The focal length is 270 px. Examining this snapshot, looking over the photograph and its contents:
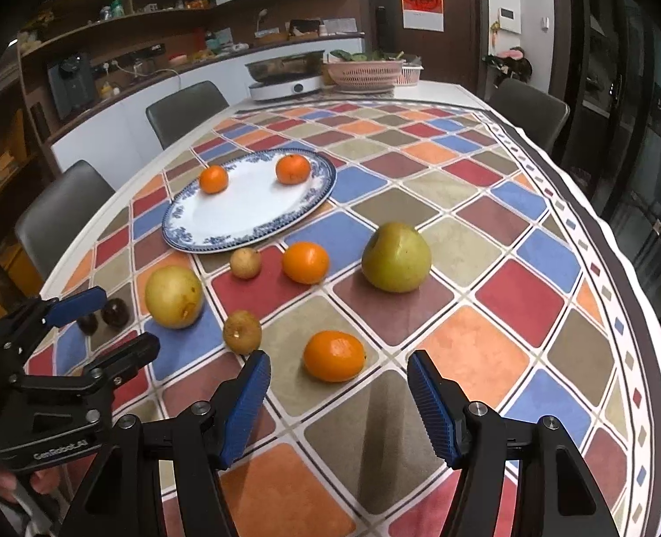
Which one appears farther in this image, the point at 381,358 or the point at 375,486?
the point at 381,358

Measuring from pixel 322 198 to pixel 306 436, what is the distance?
0.686 feet

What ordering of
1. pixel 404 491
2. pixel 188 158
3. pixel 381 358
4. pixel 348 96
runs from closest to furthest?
pixel 404 491 → pixel 381 358 → pixel 188 158 → pixel 348 96

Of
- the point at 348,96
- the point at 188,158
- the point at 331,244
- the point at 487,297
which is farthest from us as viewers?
the point at 348,96

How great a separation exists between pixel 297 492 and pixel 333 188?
0.944ft

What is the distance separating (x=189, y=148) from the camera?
526 millimetres

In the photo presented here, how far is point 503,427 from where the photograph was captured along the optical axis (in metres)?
0.059

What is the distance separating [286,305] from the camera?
0.653 ft

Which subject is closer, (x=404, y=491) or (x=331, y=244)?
(x=404, y=491)

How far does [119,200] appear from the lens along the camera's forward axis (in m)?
0.407

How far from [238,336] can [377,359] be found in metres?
0.089

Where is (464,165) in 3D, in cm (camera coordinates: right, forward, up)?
(18.5, 32.7, 14.5)

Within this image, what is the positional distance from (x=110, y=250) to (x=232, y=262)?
0.253 m

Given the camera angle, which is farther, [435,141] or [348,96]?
[348,96]

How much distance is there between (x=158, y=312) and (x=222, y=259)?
88 mm

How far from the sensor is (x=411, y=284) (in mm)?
175

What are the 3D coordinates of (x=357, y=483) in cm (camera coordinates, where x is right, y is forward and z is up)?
(1.4, 11.1, -11.5)

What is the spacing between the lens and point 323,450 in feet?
0.417

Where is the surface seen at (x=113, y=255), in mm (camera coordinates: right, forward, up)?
(-296, 283, 22)

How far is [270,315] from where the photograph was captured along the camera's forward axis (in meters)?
0.194

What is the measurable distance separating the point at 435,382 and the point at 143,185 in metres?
0.565

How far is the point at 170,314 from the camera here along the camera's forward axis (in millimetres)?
168

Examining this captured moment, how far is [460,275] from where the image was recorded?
0.201 metres
